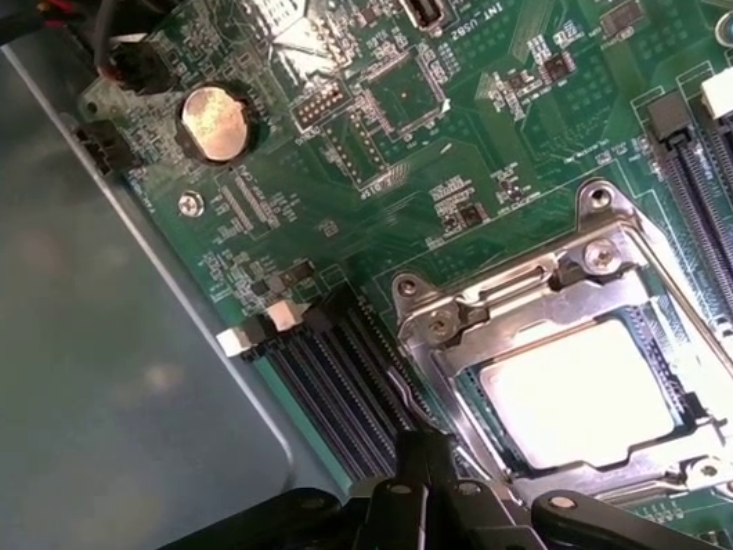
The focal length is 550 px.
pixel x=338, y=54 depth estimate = 139mm
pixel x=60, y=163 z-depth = 158mm
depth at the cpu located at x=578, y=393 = 147mm
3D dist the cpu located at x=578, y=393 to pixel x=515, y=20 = 97mm
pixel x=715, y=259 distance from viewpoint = 128mm
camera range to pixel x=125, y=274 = 161mm
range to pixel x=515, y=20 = 125mm
